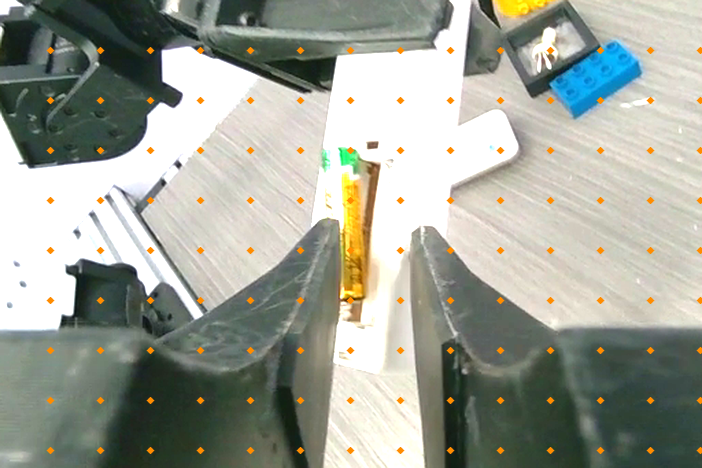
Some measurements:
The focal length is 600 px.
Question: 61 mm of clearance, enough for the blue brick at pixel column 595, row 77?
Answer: yes

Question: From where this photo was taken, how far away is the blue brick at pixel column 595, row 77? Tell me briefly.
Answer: Close to 474 mm.

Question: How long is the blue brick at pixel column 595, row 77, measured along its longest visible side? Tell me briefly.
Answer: Approximately 66 mm.

